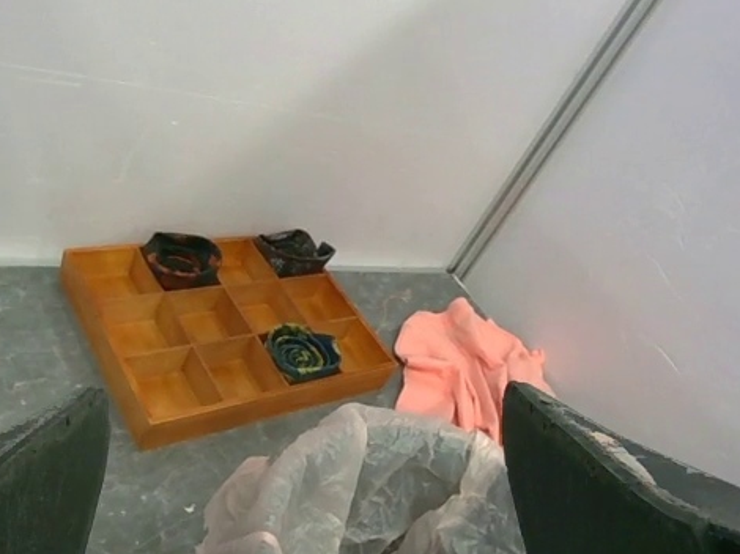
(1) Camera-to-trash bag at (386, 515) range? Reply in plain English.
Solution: Estimated at 0.473 m.
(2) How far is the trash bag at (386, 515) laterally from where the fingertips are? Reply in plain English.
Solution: From here, 0.055 m to the right.
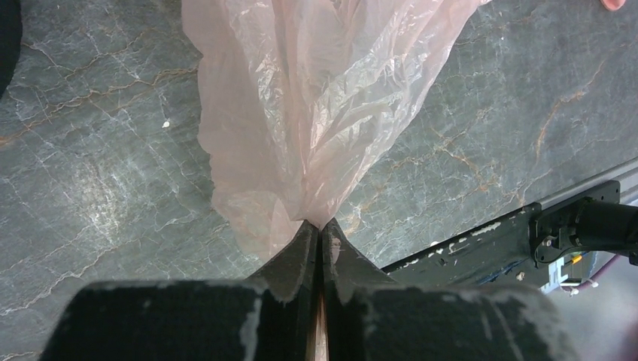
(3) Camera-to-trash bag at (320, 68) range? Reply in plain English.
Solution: Estimated at 0.139 m.
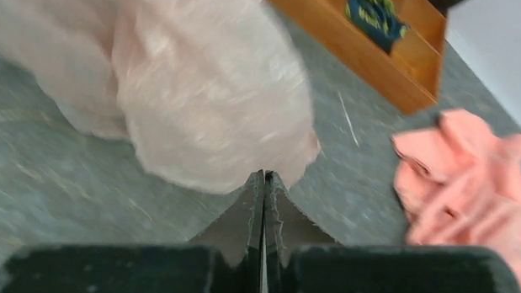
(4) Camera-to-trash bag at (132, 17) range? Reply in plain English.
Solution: Estimated at 0.161 m.
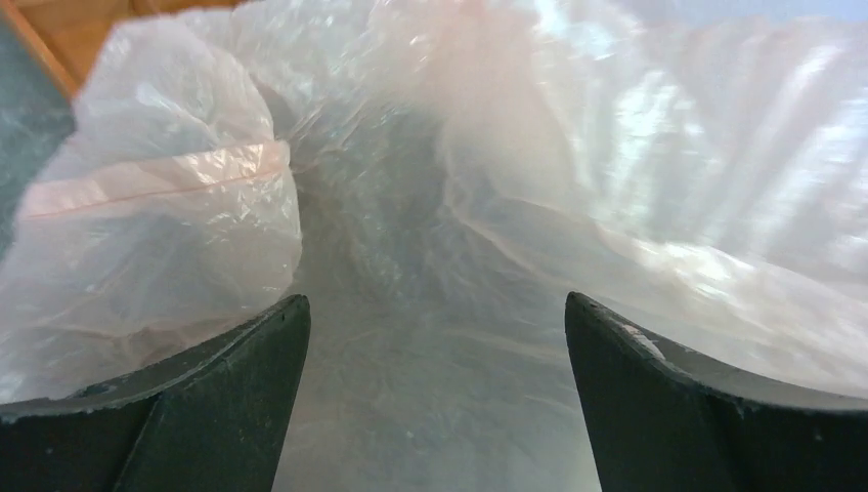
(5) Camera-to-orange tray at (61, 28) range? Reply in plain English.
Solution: Estimated at 0.352 m.
